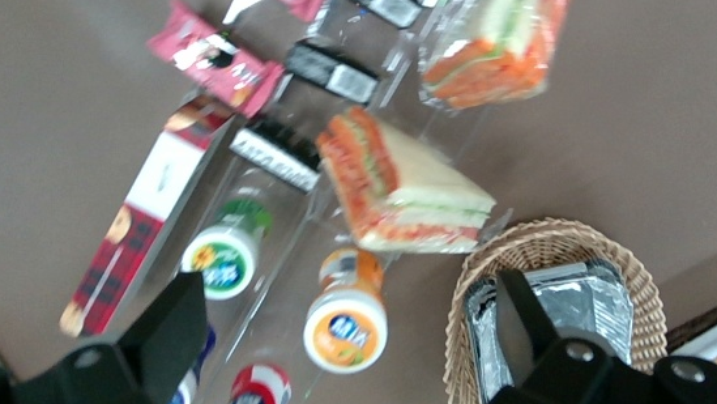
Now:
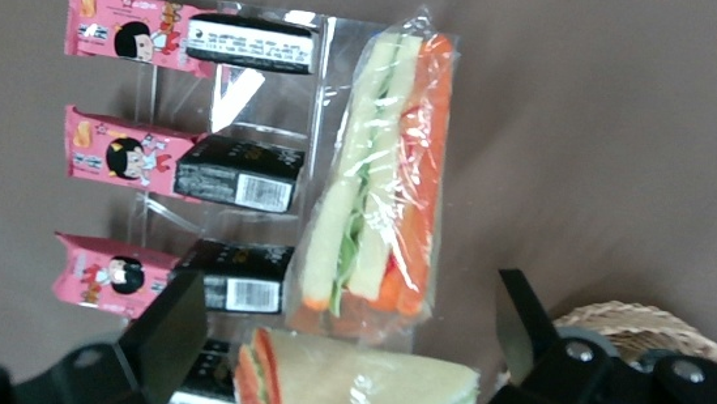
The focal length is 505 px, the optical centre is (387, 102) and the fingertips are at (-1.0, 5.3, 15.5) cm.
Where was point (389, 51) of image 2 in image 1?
out of view
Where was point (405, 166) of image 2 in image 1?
[543, 1]
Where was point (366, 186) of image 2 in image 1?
out of view
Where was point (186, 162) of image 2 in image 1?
out of view
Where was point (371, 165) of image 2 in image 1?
out of view
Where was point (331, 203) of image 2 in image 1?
out of view
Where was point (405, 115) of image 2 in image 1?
out of view
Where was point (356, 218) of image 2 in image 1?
[513, 12]
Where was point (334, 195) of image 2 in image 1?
out of view
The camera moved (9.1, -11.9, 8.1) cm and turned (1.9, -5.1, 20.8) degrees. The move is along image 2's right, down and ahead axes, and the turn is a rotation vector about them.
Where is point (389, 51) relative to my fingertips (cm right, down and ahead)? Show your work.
Match in image 1: out of view, so can't triangulate
Depth ≈ 26.3 cm
Right of the camera = (x − centre x) × depth / focal length = (389 − 387) × 26.3 / 505 = 0.1 cm
Down from the camera = (y − centre y) × depth / focal length = (51 − 102) × 26.3 / 505 = -2.7 cm
Offset = (right, down, depth) − fingertips = (0.1, -2.7, 26.3) − (-1.0, 5.3, 15.5) = (1.1, -8.0, 10.8) cm
Between the fingers? no
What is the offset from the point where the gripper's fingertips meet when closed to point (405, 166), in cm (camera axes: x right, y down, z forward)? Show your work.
Match in image 1: (543, 1)
Lens distortion: small
With the camera's turn undone = (543, 1) rotated by (-1.9, 5.1, -20.8) degrees = (547, -42)
Parallax in y = -42 − 166 = -208 px
Pixels from centre = -42 − 102 = -144 px
Depth = (focal length × move down − pixels from centre × move ahead) / parallax = (505 × (-11.9) − (-144) × 8.1) / (-208) = (-6009.5 − (-1166.4)) / (-208) = -4843.1 / (-208) = 23.3 cm
Right of the camera = (x − centre x) × depth / focal length = (405 − 387) × 23.3 / 505 = 0.8 cm
Down from the camera = (y − centre y) × depth / focal length = (166 − 102) × 23.3 / 505 = 3.0 cm
Offset = (right, down, depth) − fingertips = (0.8, 3.0, 23.3) − (-1.0, 5.3, 15.5) = (1.8, -2.3, 7.8) cm
Between the fingers? no
